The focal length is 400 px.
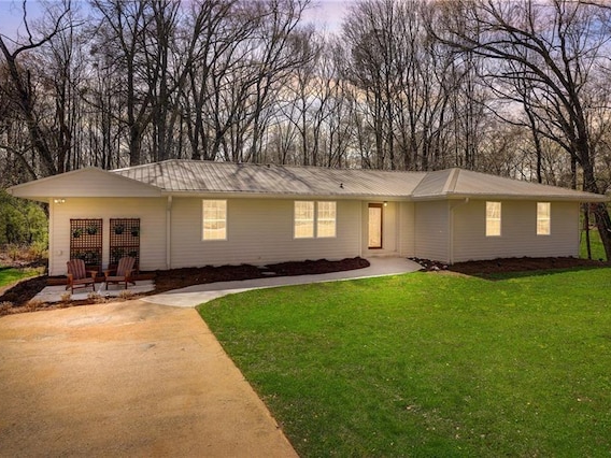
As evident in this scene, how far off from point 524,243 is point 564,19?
11610 millimetres

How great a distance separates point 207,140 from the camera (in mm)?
24069

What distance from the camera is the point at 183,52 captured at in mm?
21186

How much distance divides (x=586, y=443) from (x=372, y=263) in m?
10.0

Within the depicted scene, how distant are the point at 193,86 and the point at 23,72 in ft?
25.0

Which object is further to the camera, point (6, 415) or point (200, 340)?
point (200, 340)

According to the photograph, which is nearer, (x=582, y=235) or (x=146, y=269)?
(x=146, y=269)

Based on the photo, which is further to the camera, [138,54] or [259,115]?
[259,115]

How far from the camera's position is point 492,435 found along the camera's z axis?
3128mm

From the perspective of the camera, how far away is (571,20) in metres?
18.1

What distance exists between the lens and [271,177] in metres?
13.7

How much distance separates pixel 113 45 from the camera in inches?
771

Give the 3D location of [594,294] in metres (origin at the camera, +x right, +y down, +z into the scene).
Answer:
(6.40, 1.44, 8.79)

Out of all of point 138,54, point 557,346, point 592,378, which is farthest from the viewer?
point 138,54

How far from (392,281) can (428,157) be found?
55.5ft

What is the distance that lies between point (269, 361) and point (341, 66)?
79.0 ft

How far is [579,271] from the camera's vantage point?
1218cm

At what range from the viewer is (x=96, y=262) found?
10640mm

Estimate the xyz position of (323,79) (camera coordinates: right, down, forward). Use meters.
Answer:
(1.17, -9.79, 26.17)

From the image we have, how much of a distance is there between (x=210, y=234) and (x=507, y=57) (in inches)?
618

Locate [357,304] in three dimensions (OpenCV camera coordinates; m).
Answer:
(1.00, 1.45, 7.68)

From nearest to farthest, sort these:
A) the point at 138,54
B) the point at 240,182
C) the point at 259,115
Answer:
the point at 240,182
the point at 138,54
the point at 259,115

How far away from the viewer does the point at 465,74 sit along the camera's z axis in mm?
23234
